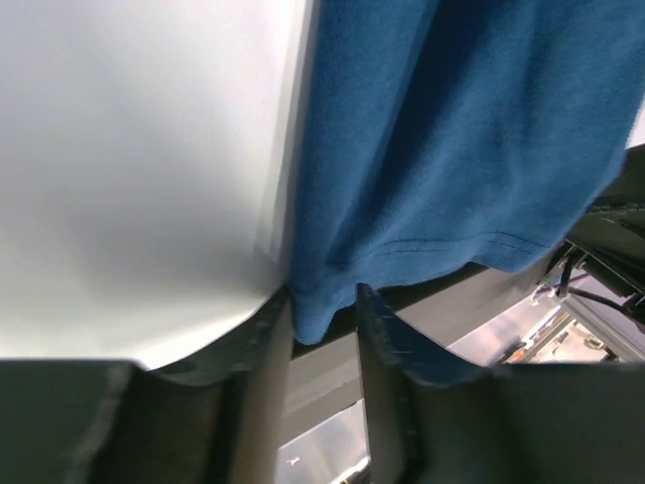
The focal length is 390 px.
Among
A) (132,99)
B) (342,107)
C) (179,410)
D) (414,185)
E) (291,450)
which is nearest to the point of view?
(179,410)

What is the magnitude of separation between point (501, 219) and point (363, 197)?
0.258ft

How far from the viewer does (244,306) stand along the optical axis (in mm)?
137

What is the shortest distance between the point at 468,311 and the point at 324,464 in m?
0.225

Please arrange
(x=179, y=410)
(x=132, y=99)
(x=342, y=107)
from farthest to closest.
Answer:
(x=342, y=107) > (x=132, y=99) > (x=179, y=410)

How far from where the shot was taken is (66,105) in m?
0.066

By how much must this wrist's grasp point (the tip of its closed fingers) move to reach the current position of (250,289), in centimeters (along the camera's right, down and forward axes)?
(-2.2, -0.2, -1.7)

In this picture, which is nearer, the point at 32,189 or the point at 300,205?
the point at 32,189

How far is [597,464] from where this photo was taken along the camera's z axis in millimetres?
29

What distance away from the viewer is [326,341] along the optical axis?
203 mm

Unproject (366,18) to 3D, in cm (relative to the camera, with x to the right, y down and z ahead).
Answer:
(0.9, -4.8, 8.3)

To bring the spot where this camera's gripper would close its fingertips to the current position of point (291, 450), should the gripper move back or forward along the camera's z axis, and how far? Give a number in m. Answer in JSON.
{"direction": "forward", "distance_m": 0.148}

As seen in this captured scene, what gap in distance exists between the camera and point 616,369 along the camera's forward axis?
3.4 cm

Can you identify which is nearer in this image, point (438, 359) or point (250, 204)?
point (438, 359)

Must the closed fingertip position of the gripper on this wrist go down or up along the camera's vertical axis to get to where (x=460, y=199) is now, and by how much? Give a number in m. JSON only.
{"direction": "up", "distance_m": 0.034}

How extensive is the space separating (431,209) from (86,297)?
11.6cm

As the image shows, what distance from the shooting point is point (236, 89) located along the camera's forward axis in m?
0.081

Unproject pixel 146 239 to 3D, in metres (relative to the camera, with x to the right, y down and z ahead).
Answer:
(-0.042, -0.001, 0.094)

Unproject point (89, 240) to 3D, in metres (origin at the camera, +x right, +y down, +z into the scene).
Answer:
(-0.051, 0.000, 0.085)

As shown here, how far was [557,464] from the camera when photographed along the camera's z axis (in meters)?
0.029

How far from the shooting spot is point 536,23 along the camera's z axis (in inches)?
4.13

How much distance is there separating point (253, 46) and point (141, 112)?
25 mm

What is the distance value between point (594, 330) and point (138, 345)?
35.58 inches

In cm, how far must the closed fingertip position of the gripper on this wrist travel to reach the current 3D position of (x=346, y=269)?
1.4

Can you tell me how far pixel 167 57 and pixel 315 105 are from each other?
3.7 centimetres

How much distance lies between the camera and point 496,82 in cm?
11.4

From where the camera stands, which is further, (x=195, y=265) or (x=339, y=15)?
(x=195, y=265)
